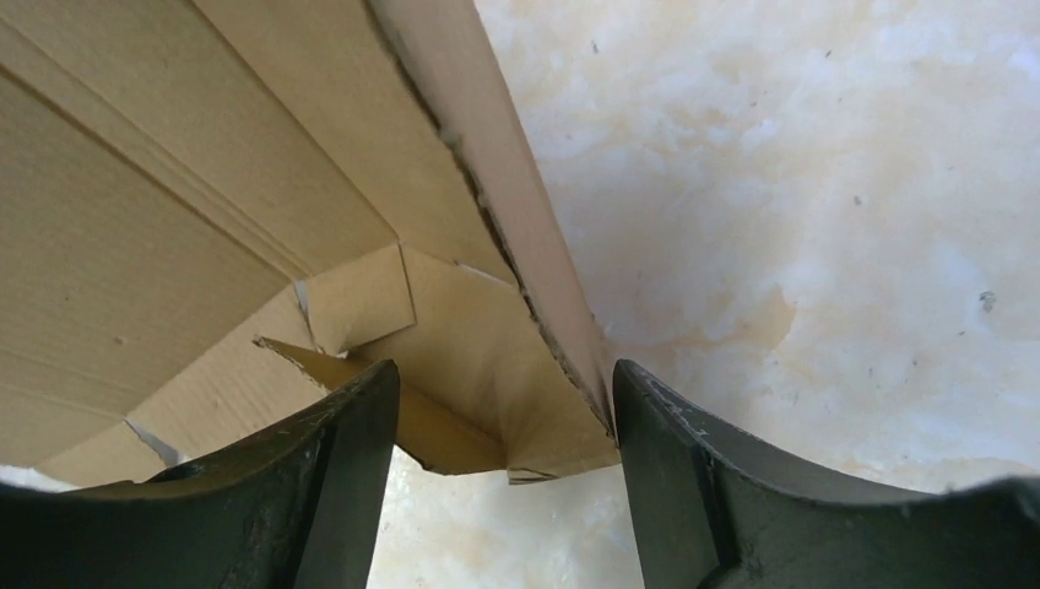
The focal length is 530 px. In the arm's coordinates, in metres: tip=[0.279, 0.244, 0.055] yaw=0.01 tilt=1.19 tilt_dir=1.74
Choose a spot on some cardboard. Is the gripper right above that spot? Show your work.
Cardboard: pixel (308, 250)
Spot straight below the gripper: (542, 386)
Offset right in the image ≈ -0.077 m
Offset up in the image ≈ 0.047 m
Image right, in the arm's axes = (cos(yaw), sin(yaw)) = (cos(0.01), sin(0.01)) = (1.000, 0.010)
Image up, in the arm's axes = (-sin(yaw), cos(yaw)) = (-0.010, 1.000)
Move = offset right × image right + offset up × image up = -0.077 × (1.000, 0.010) + 0.047 × (-0.010, 1.000) = (-0.077, 0.046) m
Goal = tip + move = (0.279, 0.244) + (-0.077, 0.046) = (0.202, 0.290) m
Distance to move = √((-0.077)² + 0.046²) = 0.090 m
Lined up (within 0.02 m)? 0.090 ≥ 0.02, so no
